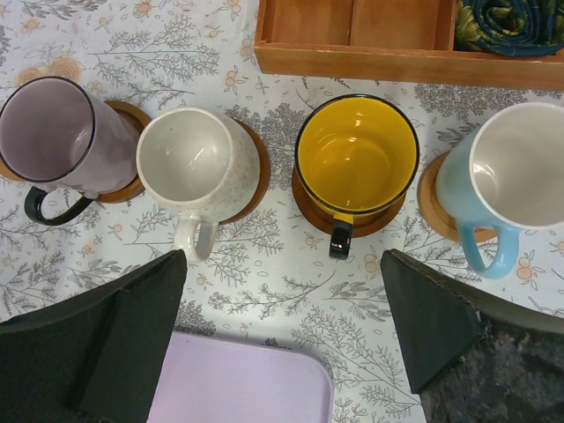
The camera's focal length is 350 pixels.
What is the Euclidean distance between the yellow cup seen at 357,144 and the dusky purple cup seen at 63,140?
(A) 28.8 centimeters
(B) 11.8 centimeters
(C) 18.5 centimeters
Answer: (A) 28.8 centimeters
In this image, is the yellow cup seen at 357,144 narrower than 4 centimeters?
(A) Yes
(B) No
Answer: (B) No
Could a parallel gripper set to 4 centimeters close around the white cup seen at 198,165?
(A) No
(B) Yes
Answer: (A) No
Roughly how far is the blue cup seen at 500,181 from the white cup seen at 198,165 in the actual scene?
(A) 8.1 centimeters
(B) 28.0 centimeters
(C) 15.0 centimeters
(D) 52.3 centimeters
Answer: (B) 28.0 centimeters
